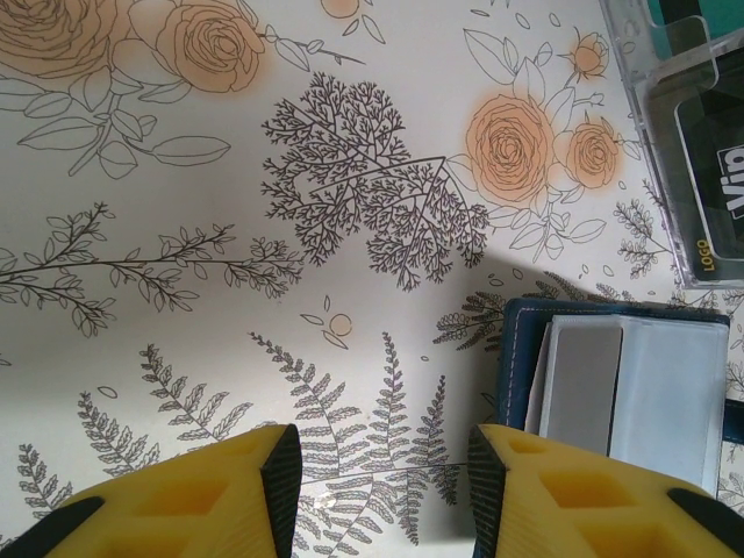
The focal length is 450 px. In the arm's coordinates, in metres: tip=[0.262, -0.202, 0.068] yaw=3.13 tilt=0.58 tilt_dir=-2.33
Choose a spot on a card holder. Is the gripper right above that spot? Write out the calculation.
Card holder: pixel (663, 395)
Going straight down, the gripper lands at: (312, 383)
Gap right in the picture ≈ 0.145 m
Gap up in the picture ≈ -0.019 m
Picture right, in the arm's axes = (cos(yaw), sin(yaw)) = (cos(3.13), sin(3.13)) = (-1.000, 0.012)
Picture up, in the arm's axes = (-sin(yaw), cos(yaw)) = (-0.012, -1.000)
Move = gap right × picture right + gap up × picture up = 0.145 × (-1.000, 0.012) + (-0.019) × (-0.012, -1.000) = (-0.145, 0.021) m
New position = tip + move = (0.262, -0.202) + (-0.145, 0.021) = (0.117, -0.181) m
Length of the move = √((-0.145)² + 0.021²) = 0.147 m
Lined up (within 0.02 m)? 0.147 ≥ 0.02, so no
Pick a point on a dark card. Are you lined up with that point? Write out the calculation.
Dark card: pixel (709, 174)
Going straight down, the gripper lands at: (312, 383)
Gap right in the picture ≈ 0.168 m
Gap up in the picture ≈ 0.073 m
Picture right, in the arm's axes = (cos(yaw), sin(yaw)) = (cos(3.13), sin(3.13)) = (-1.000, 0.012)
Picture up, in the arm's axes = (-sin(yaw), cos(yaw)) = (-0.012, -1.000)
Move = gap right × picture right + gap up × picture up = 0.168 × (-1.000, 0.012) + 0.073 × (-0.012, -1.000) = (-0.169, -0.071) m
New position = tip + move = (0.262, -0.202) + (-0.169, -0.071) = (0.093, -0.273) m
Length of the move = √((-0.169)² + (-0.071)²) = 0.183 m
Lined up (within 0.02 m)? 0.183 ≥ 0.02, so no
